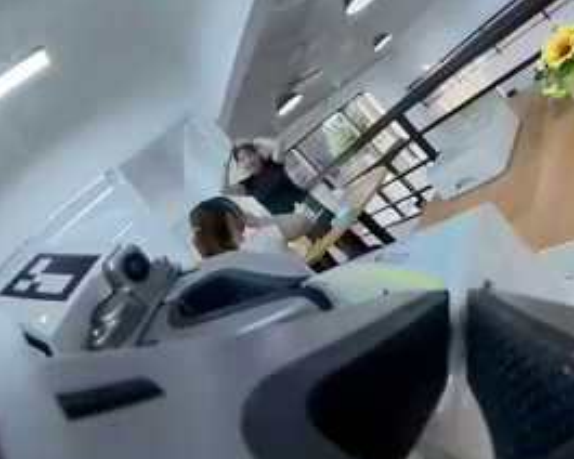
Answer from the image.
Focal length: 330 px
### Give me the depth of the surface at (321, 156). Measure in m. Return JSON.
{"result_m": 6.48}

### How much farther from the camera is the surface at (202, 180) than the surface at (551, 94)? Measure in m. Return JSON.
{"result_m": 3.22}

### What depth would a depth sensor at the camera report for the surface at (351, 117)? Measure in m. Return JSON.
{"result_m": 6.12}

